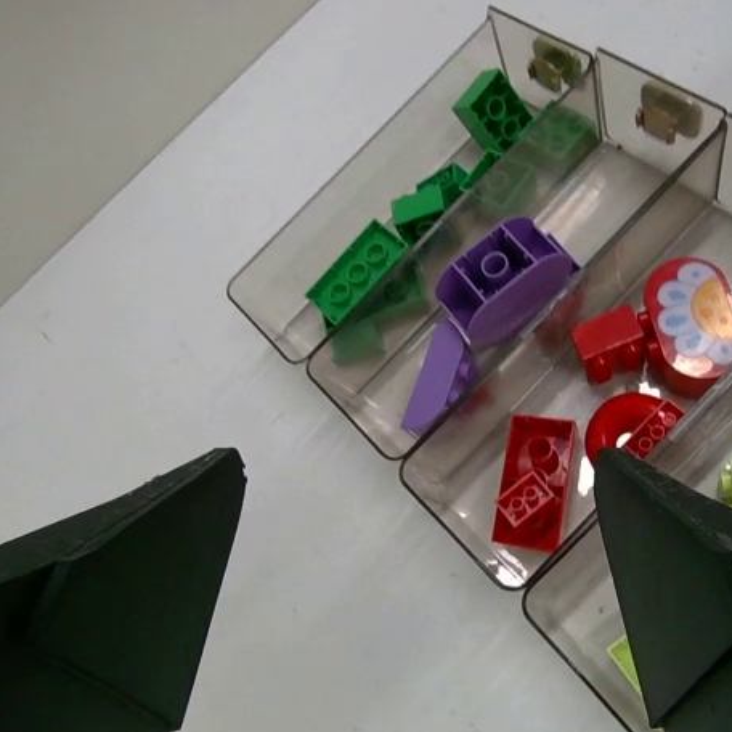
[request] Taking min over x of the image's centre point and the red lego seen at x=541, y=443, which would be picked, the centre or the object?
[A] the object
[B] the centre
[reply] B
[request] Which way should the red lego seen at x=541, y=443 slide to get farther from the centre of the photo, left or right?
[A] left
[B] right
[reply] B
